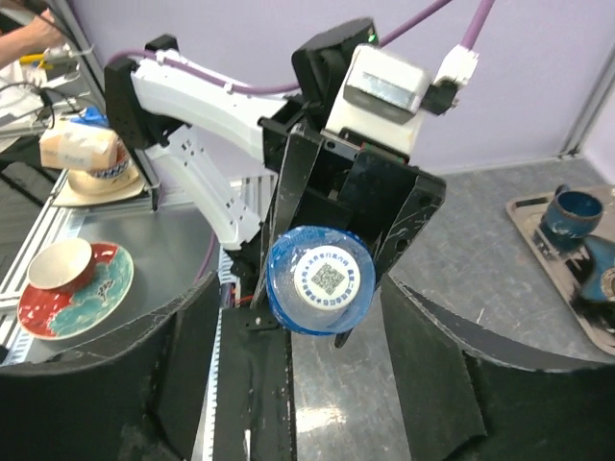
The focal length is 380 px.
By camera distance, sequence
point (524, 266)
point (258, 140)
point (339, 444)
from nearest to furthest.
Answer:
point (258, 140) < point (339, 444) < point (524, 266)

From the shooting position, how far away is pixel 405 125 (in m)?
0.236

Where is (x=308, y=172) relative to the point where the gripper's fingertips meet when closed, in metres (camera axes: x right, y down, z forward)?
(0.004, -0.059, 0.095)

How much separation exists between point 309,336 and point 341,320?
459 millimetres

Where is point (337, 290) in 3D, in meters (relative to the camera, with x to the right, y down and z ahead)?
(0.014, 0.027, 0.169)

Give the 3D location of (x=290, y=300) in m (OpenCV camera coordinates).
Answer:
(-0.008, 0.037, 0.200)

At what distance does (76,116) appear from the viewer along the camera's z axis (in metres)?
0.843

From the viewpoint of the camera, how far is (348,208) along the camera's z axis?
10.79 inches

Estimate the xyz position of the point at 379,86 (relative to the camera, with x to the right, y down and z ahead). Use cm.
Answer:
(3.9, -7.7, 19.9)

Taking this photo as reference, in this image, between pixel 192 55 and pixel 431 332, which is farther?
pixel 192 55

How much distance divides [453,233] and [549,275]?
0.180 m

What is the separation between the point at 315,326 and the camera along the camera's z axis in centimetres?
20.2

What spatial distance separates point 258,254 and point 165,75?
294 mm

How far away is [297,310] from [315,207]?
0.103 metres

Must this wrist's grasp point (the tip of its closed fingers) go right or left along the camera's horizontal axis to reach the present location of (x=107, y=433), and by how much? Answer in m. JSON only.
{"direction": "left", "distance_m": 0.032}

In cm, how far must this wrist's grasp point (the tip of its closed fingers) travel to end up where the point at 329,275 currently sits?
2.5

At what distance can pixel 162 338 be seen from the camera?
88 millimetres

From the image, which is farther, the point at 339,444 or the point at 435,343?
the point at 339,444

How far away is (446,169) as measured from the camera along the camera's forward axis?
0.895m

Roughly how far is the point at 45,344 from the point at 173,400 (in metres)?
0.744

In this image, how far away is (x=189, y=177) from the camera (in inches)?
20.61

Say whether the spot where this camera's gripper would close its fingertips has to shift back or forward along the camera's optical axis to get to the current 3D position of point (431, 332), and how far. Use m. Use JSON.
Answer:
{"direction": "back", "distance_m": 0.059}

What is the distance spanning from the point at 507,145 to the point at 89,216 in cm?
102.5

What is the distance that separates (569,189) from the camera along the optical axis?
28.22 inches

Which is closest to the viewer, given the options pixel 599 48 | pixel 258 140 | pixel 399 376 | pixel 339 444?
pixel 399 376

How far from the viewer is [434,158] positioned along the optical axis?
0.924 m

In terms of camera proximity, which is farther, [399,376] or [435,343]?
[399,376]
